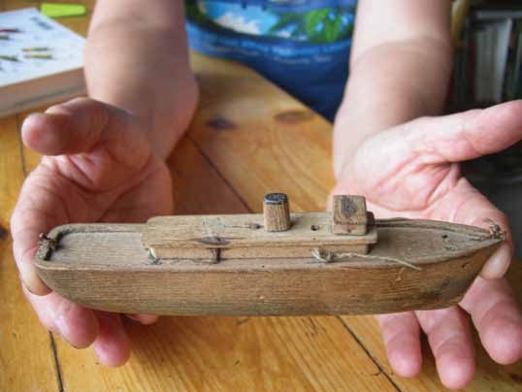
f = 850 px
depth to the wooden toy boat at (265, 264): 38.7 cm
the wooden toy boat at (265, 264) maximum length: 21.5 cm
